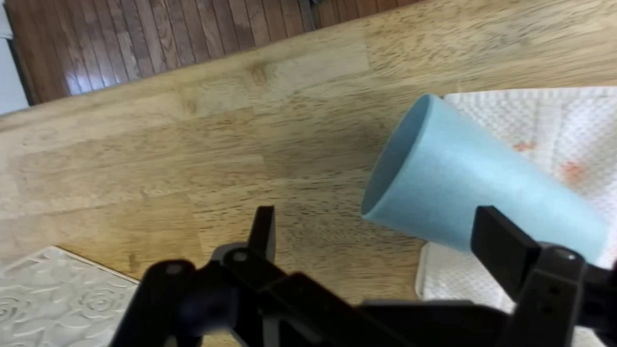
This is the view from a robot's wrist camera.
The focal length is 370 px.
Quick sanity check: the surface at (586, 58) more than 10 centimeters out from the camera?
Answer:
Yes.
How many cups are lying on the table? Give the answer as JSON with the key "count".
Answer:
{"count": 1}
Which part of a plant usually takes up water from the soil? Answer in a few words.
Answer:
the roots
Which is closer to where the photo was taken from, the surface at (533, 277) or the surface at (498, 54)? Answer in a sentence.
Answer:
Of the surface at (533, 277) and the surface at (498, 54), the lower depth value goes to the surface at (533, 277).
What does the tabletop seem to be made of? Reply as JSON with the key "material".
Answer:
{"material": "wood"}
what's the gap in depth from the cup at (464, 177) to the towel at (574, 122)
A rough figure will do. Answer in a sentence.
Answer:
How much farther the towel at (574, 122) is than the cup at (464, 177) from the camera: 5 centimeters.
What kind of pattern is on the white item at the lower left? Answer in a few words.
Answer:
raised floral pattern
